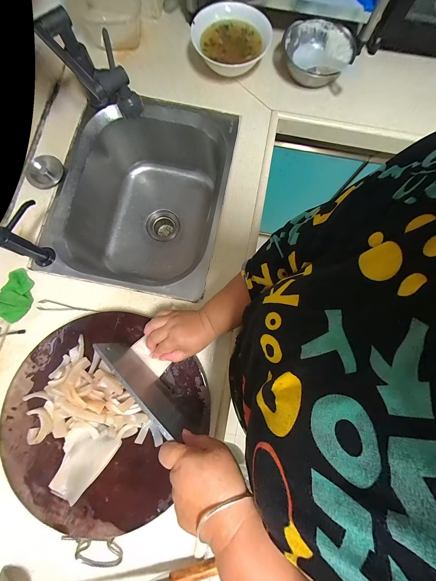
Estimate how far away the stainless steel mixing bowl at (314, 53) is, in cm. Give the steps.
Edges: (282, 49), (356, 49)
Actual size: about 19.6 cm
Size in the image = 356 - 282 = 74 px
Focal length: about 210 px
Depth = focal length * actual size / size in the image = 210 * 19.6 / 74 = 55.6 cm
